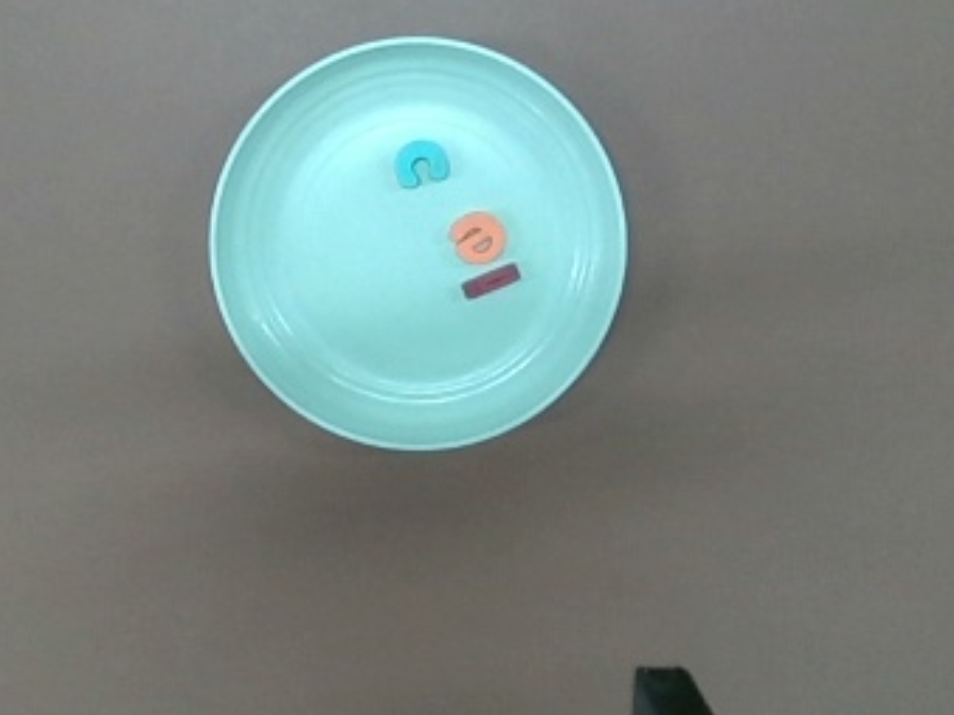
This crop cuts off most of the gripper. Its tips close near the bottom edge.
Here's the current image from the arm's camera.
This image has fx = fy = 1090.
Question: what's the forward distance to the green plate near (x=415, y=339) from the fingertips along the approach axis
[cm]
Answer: 38.0 centimetres

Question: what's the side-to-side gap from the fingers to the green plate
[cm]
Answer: right: 2.5 centimetres

